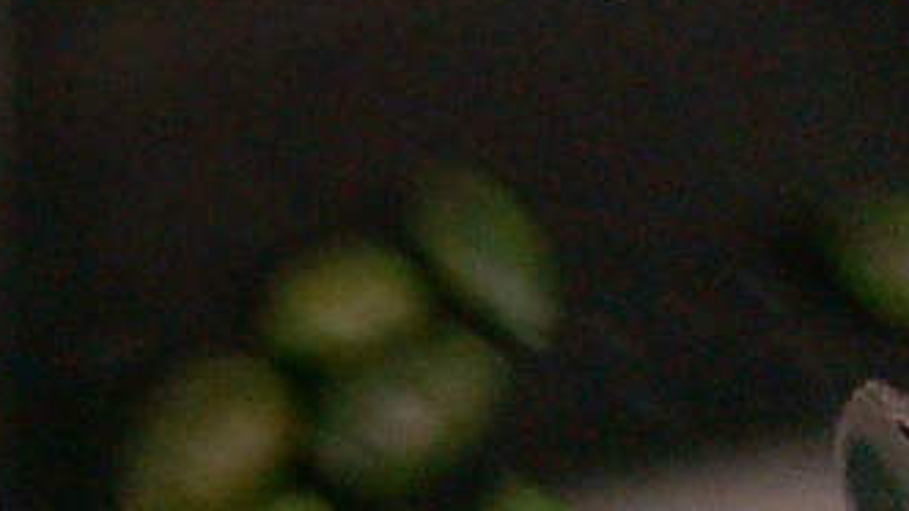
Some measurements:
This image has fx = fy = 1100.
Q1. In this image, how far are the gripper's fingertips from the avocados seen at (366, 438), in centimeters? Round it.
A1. 39 cm.

